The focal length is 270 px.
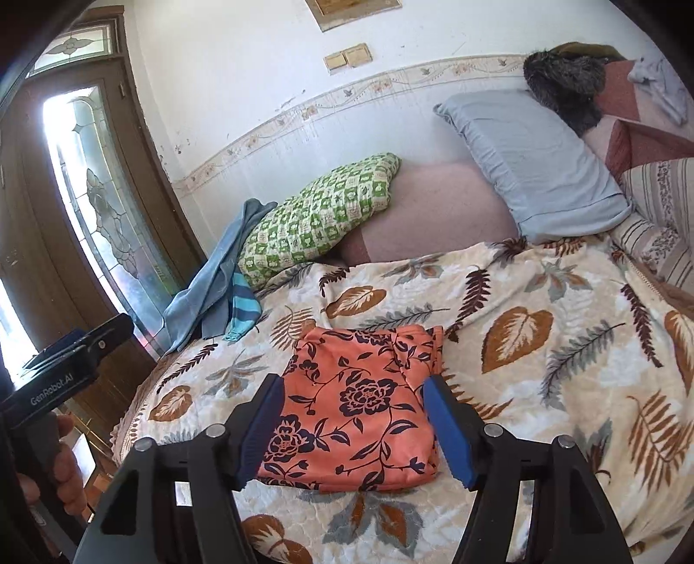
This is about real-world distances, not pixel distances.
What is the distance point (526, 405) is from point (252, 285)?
2.459 feet

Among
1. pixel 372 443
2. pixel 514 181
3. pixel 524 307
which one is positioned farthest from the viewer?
pixel 514 181

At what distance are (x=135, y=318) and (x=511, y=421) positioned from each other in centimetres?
130.2

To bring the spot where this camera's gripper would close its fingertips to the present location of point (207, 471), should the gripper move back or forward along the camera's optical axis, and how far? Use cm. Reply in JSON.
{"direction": "back", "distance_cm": 7.0}

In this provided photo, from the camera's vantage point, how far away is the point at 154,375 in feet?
2.051

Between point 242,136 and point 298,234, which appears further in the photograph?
point 242,136

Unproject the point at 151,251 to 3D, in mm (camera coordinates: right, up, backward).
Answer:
(-945, 255, -976)

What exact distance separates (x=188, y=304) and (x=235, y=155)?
74.5cm

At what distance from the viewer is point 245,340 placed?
0.613 meters

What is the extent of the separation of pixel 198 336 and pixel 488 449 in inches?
33.02

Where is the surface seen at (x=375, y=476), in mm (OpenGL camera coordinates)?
(25, -178, -237)

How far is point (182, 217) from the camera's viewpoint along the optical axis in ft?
3.689

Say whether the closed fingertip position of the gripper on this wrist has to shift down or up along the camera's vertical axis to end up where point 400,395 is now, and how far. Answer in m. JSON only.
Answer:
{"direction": "down", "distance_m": 0.070}

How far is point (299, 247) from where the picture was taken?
729 millimetres

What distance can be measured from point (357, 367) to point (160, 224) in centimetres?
124.3

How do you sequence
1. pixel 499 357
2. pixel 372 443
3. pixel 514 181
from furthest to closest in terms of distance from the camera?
pixel 514 181, pixel 499 357, pixel 372 443

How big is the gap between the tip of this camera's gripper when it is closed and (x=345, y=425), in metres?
0.192

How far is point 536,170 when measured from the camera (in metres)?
0.464

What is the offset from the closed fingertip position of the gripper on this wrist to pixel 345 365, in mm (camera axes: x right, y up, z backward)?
(-10, -51, -259)

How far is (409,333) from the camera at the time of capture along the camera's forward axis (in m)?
0.405

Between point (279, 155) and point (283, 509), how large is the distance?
1.150 meters

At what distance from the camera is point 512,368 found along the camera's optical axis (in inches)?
13.07

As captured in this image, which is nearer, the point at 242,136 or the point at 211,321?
the point at 211,321

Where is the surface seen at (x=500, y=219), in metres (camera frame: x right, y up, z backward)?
(0.393, 0.229, -0.603)

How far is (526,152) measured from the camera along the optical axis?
480 mm

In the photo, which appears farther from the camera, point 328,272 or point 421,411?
point 328,272

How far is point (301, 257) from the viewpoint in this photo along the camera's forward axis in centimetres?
74.5
